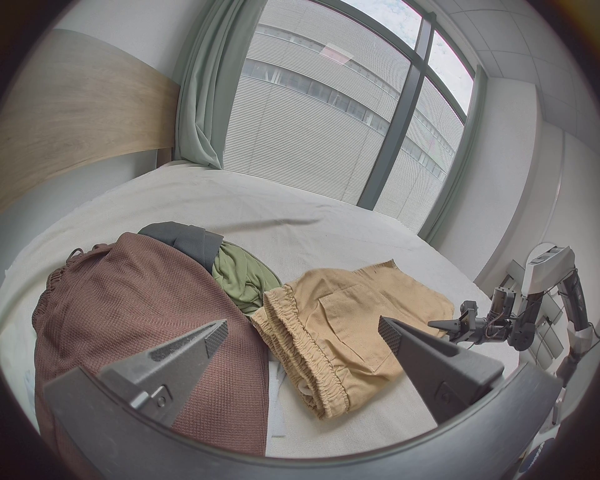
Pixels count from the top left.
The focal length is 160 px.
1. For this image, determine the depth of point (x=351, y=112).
About 0.993 meters
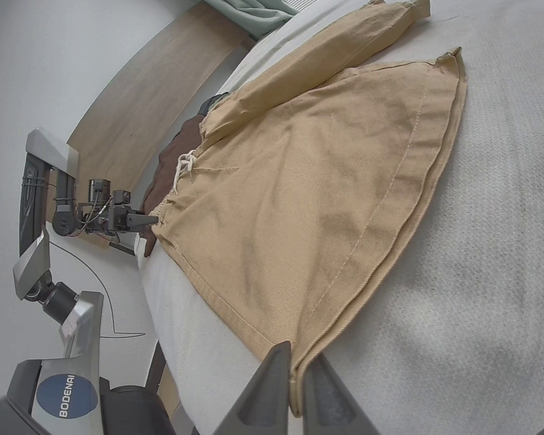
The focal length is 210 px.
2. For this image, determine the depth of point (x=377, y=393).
About 0.063 meters
